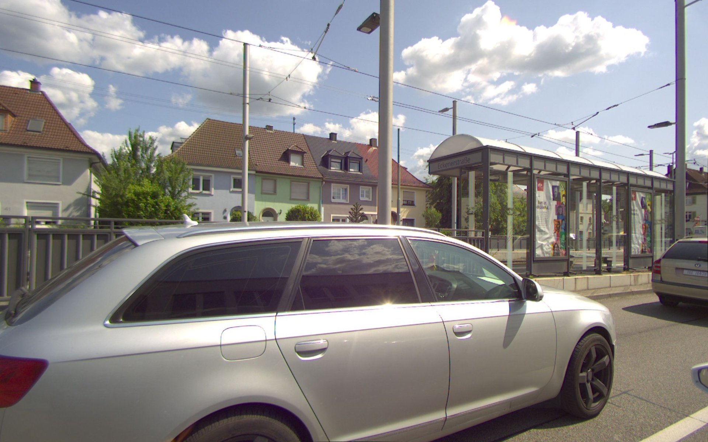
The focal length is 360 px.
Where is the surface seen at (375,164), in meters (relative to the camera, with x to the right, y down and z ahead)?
(0.34, -0.99, 6.32)

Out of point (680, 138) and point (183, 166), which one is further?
point (183, 166)

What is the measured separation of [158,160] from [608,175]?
84.6ft

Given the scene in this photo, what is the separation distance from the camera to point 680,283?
6.59 meters

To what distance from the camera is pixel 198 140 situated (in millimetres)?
30565

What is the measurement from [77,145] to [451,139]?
88.4 ft

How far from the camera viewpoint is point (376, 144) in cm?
638

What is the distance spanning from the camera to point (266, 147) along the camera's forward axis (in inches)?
1324

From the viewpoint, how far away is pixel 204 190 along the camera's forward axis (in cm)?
2869

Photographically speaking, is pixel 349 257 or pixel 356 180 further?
pixel 356 180

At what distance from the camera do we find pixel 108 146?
2272 cm

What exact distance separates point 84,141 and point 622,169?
3379cm

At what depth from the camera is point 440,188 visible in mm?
38934

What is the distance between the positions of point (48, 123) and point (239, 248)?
105 ft

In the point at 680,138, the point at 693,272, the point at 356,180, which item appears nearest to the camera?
the point at 693,272

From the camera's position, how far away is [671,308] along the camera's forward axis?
7044 mm

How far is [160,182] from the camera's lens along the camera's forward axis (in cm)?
2647

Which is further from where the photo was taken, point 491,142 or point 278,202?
point 278,202

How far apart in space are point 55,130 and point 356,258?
31.1 metres

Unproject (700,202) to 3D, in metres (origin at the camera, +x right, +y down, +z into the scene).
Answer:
(67.24, -4.03, 71.07)

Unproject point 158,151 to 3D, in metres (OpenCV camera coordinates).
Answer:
(-13.61, -4.73, 24.93)

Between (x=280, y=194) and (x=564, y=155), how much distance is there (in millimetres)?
25865

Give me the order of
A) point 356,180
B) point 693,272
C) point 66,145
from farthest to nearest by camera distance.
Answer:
point 356,180 → point 66,145 → point 693,272
